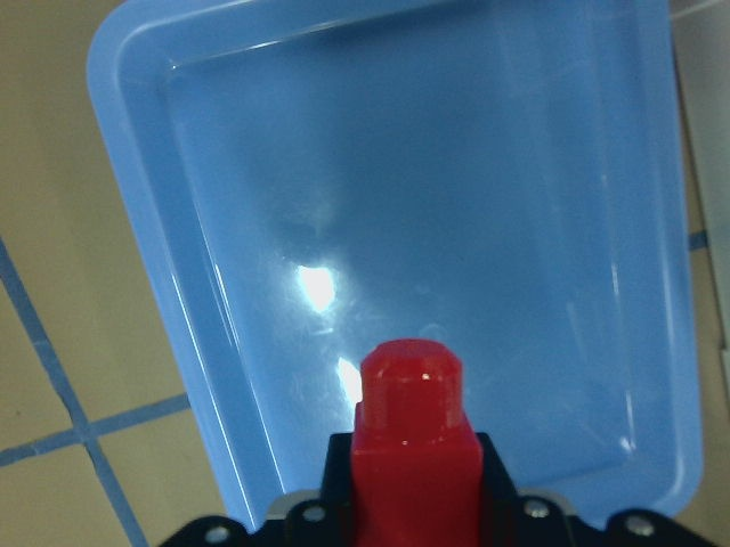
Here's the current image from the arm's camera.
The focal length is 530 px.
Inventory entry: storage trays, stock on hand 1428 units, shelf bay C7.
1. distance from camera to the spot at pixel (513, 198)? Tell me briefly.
28.5 centimetres from the camera.
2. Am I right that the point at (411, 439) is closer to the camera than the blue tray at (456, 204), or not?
Yes.
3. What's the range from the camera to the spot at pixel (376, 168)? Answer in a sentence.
Its depth is about 27.8 centimetres.
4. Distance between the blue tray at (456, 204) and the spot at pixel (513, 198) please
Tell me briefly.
roughly 3.1 centimetres
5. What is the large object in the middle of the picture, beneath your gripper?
It is an empty blue tray with rounded corners.
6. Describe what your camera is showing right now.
A red and black gripper is held over an empty, shiny blue tray that sits on a tan surface marked with blue lines.
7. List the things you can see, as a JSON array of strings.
["blue tray", "red gripper finger", "black gripper parts with screws", "tan tiled surface with blue lines", "pale object at the right edge"]
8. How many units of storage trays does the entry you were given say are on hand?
The entry says 1428 units are on hand.
